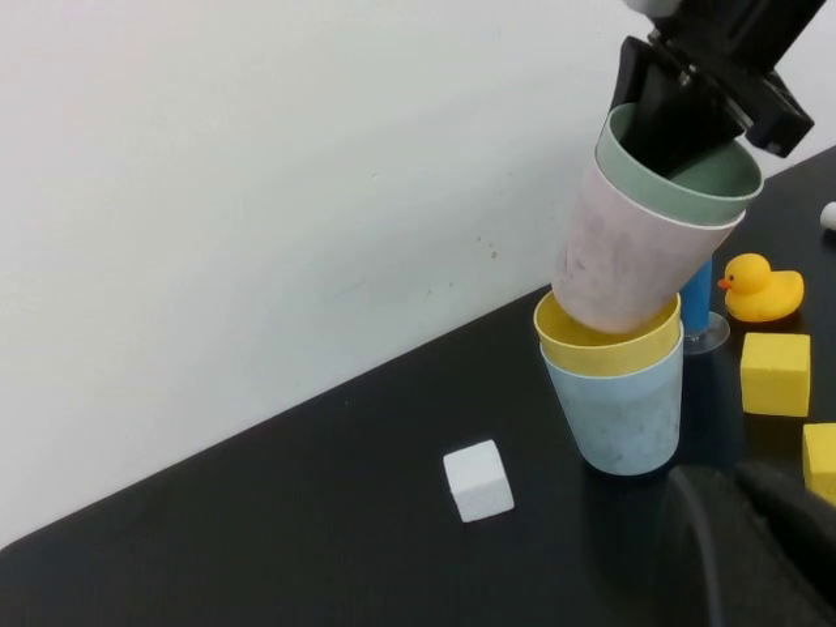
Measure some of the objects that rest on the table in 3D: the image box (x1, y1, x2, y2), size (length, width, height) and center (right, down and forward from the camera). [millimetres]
- white cube: [443, 440, 515, 522]; [35, 34, 26]; [38, 107, 496] mm

